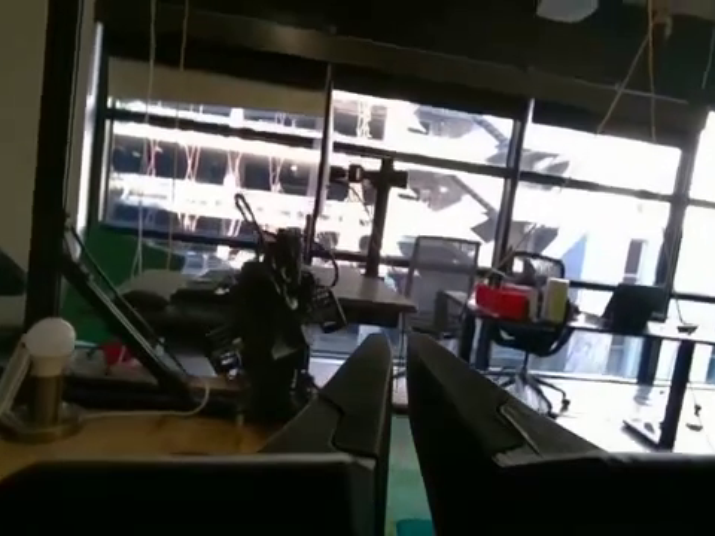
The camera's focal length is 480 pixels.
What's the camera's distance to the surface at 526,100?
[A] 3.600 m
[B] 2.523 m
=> [A]
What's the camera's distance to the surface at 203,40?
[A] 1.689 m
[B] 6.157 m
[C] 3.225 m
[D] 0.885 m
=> [C]
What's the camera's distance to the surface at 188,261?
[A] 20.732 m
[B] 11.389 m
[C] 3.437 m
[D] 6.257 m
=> [C]
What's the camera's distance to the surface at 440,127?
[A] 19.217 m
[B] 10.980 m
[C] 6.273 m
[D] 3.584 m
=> [D]
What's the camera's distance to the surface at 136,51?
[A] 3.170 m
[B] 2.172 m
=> [A]
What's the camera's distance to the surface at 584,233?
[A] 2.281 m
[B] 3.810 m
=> [B]
